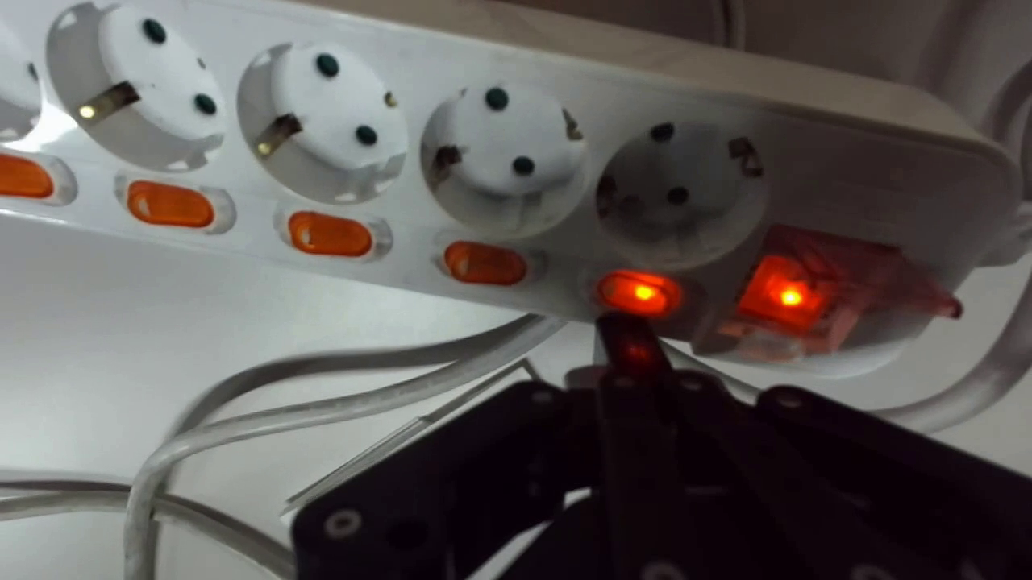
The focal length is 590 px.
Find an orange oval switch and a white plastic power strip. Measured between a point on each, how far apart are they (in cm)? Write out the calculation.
Orange oval switch: pixel (324, 234), depth ~ 15.2 cm
White plastic power strip: pixel (883, 174), depth ~ 12.5 cm
Offset in the image plane ~ 12.7 cm
Depth offset = 15.2 - 12.5 = 2.7 cm
Straight-line distance = sqrt(offset in the image plane**2 + depth offset**2) = sqrt(12.7**2 + 2.7**2) = 13.0 cm
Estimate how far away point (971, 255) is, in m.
0.133
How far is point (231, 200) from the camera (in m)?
0.149
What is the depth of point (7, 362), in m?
0.234
